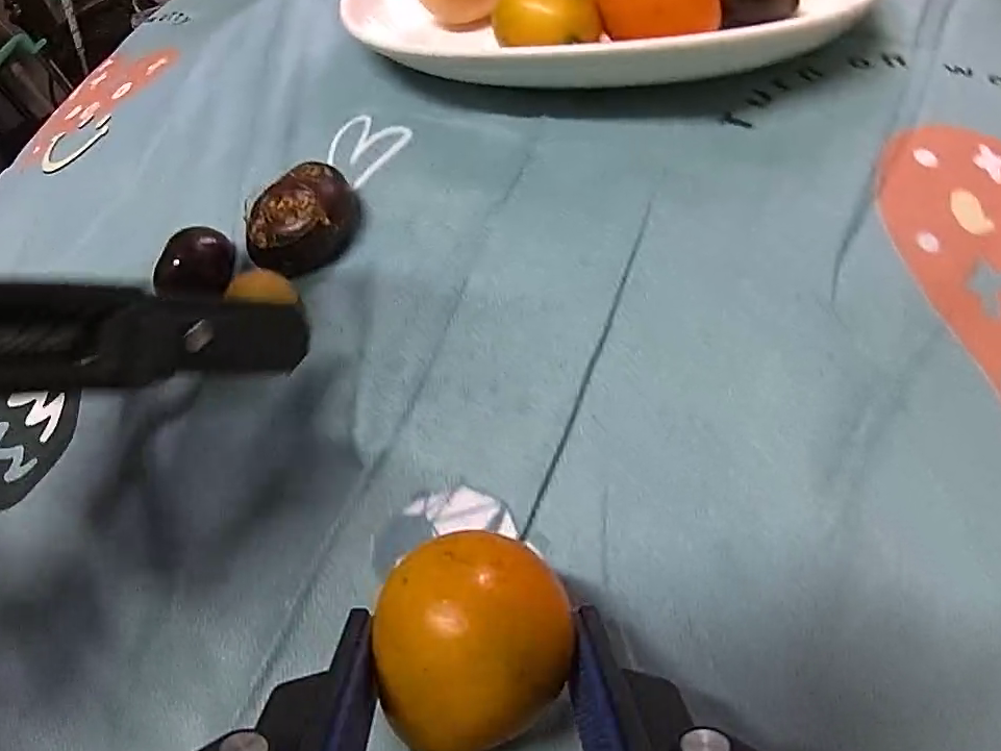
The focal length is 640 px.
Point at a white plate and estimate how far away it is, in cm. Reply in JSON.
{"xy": [383, 11], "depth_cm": 25.1}
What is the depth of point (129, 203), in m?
0.270
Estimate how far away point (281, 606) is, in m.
0.155
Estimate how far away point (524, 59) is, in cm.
17.6
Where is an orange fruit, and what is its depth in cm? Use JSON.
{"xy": [471, 632], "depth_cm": 10.2}
